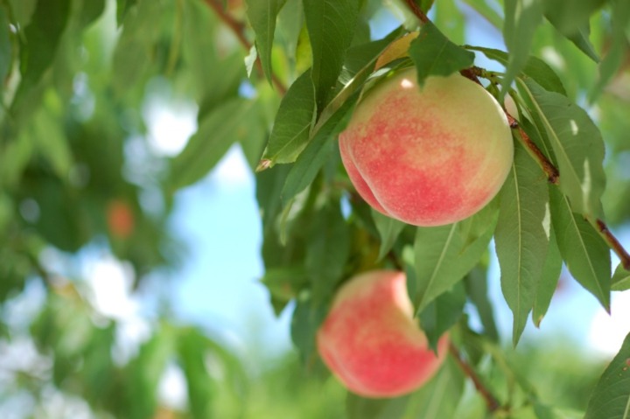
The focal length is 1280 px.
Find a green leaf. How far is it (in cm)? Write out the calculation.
Pixel: (522, 237)
Edge pixels: (515, 344), (526, 151)
Apparent size = sqrt((526 - 515)^2 + (344 - 151)^2) = 193 px
Actual size ≈ 8.5 cm
Distance from the camera = focal length * actual size / apparent size = 1280 * 8.5 / 193 = 56.4 cm
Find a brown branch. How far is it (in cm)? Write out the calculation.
Pixel: (523, 135)
Edge pixels: (467, 68), (559, 182)
Apparent size = sqrt((559 - 467)^2 + (182 - 68)^2) = 146 px
Actual size ≈ 6.4 cm
Distance from the camera = focal length * actual size / apparent size = 1280 * 6.4 / 146 = 56.1 cm
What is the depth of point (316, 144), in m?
0.532
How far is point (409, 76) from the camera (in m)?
0.556
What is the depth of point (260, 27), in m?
0.550
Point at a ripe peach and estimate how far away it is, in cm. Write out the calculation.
Pixel: (427, 148)
Edge pixels: (339, 146), (513, 150)
Apparent size = sqrt((513 - 339)^2 + (150 - 146)^2) = 174 px
Actual size ≈ 7.4 cm
Distance from the camera = focal length * actual size / apparent size = 1280 * 7.4 / 174 = 54.4 cm
